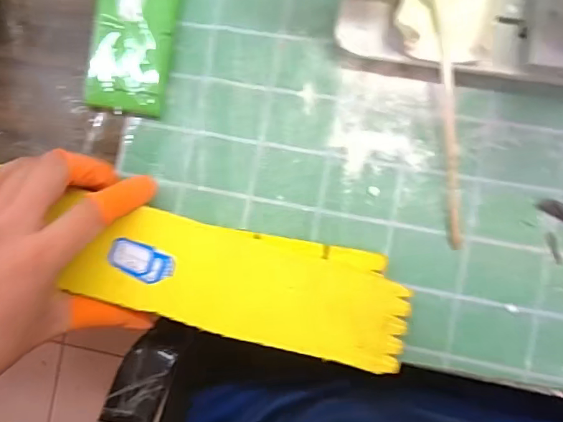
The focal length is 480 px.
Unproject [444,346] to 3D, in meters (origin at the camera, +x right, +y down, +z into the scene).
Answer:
(0.100, 0.086, 0.328)

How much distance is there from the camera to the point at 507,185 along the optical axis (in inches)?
13.21

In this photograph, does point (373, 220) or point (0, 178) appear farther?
point (373, 220)

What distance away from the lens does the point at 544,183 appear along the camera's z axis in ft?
1.103

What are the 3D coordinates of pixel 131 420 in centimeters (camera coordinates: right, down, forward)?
(-11.8, 16.2, 36.2)

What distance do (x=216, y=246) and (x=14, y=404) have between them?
3.097ft

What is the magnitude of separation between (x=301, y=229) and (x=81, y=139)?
0.558 feet

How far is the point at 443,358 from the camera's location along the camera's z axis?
1.075 feet

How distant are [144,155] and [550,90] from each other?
10.57 inches

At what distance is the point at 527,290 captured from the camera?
0.334 meters

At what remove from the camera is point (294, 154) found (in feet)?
1.092

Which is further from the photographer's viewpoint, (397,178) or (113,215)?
(397,178)

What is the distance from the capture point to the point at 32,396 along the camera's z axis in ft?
3.242

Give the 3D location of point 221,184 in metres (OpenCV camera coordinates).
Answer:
(-0.044, -0.018, 0.333)

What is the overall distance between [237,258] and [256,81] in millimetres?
125

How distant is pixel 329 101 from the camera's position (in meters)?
0.336

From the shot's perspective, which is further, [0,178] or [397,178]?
[397,178]

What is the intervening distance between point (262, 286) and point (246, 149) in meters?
0.095

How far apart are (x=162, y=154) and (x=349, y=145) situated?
128 millimetres

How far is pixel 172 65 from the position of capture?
13.02 inches

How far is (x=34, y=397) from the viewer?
990mm
